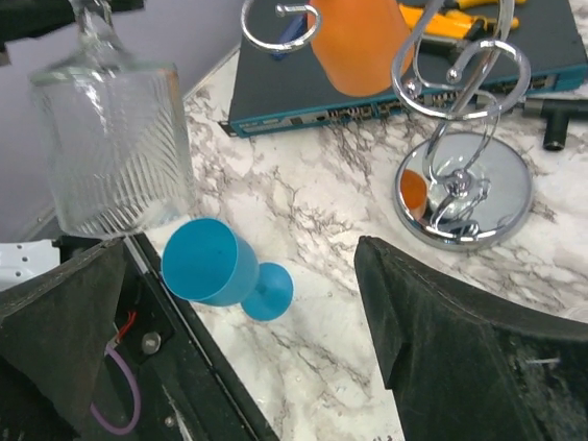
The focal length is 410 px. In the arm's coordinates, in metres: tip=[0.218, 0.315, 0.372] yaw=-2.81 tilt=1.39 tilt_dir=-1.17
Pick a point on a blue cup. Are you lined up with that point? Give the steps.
Blue cup: pixel (211, 268)
Where the gripper would land, going straight down: (382, 360)
Error right in the picture: about -0.154 m
Error up in the picture: about 0.093 m
Picture right, in the arm's axes = (cos(yaw), sin(yaw)) = (cos(-2.81), sin(-2.81)) = (-0.946, -0.326)
Picture up, in the arm's axes = (-sin(yaw), cos(yaw)) = (0.326, -0.946)
Move = error right * picture right + error up * picture up = -0.154 * (-0.946, -0.326) + 0.093 * (0.326, -0.946) = (0.176, -0.038) m
Target = tip + move = (0.218, 0.315) + (0.176, -0.038) = (0.394, 0.277) m
Length of the move = sqrt(0.176^2 + (-0.038)^2) = 0.180 m
Lined up (within 0.02 m)? 0.180 >= 0.02, so no
